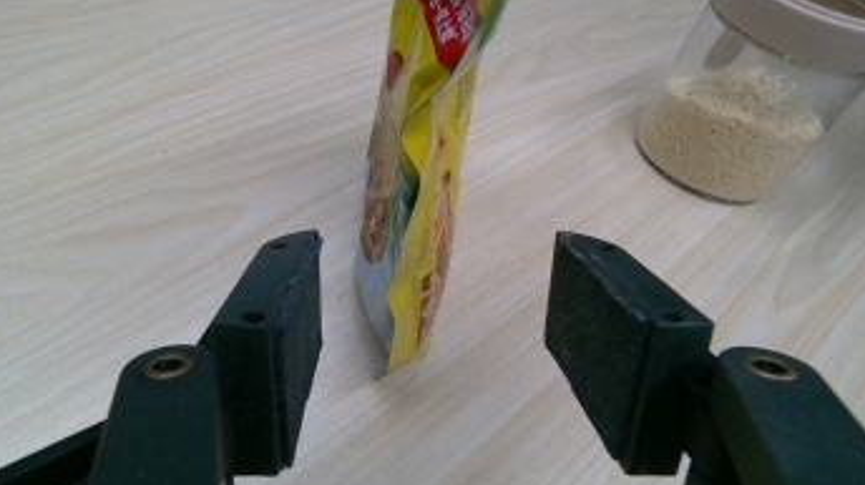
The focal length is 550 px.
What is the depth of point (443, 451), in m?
0.173
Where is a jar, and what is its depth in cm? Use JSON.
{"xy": [798, 36], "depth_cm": 22.0}
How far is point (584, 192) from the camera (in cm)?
26.9
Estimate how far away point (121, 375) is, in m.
0.071
